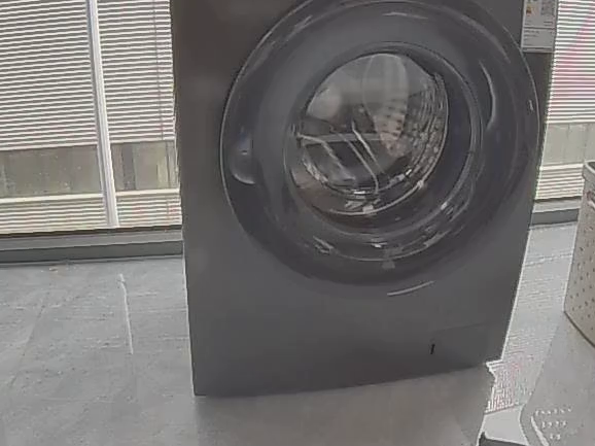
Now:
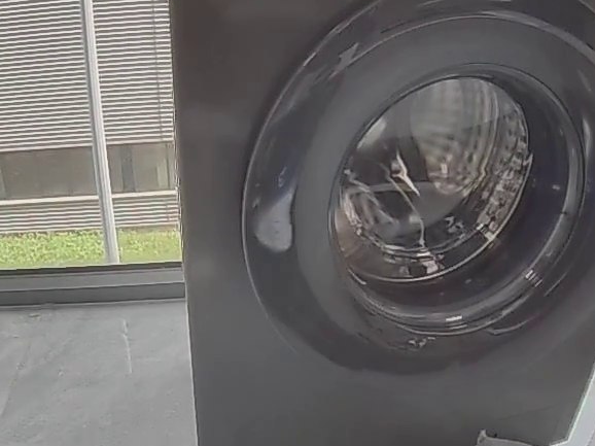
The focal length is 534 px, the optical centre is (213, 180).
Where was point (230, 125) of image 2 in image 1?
[211, 87]
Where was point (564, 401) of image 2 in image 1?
[490, 324]
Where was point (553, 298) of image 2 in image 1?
[468, 230]
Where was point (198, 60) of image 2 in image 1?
[189, 41]
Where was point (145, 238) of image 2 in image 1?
[148, 204]
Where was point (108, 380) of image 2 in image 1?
[116, 316]
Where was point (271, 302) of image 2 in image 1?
[243, 219]
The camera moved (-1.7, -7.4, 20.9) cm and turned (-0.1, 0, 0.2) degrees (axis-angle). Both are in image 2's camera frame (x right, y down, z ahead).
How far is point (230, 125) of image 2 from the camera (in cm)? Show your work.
In image 1: (211, 87)
Lens distortion: small
With the camera's turn undone = (211, 87) rotated by (0.1, 0, -0.2) degrees = (211, 86)
Shift in y = 86 − 125 = -39 px
Pixels from centre = 86 − 180 = -94 px
Depth = (focal length × move down − pixels from centre × move ahead) ÷ shift = (534 × (-7.4) − (-94) × 20.9) ÷ (-39) = (-3951.6 − (-1964.6)) ÷ (-39) = -1987 ÷ (-39) = 50.9 cm
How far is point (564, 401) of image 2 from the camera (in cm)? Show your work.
In image 1: (490, 324)
Lens distortion: too large to triangulate
Estimated depth ≈ 67.8 cm
